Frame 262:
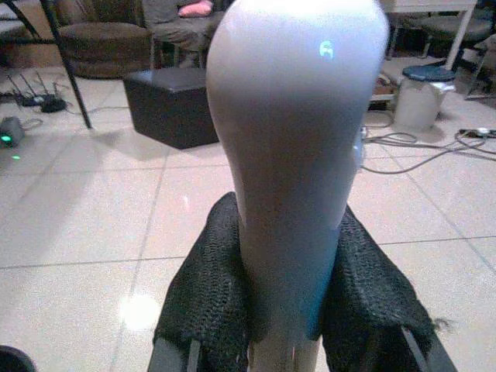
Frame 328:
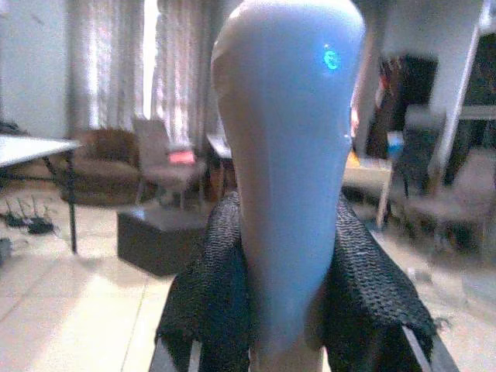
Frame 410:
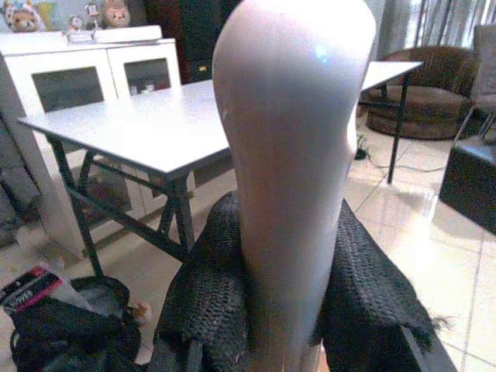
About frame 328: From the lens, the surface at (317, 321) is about 0.068 m away.
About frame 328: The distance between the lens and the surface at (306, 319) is 0.067 m.
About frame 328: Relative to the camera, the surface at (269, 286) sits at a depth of 0.064 m.
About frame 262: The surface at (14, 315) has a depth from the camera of 0.794 m.
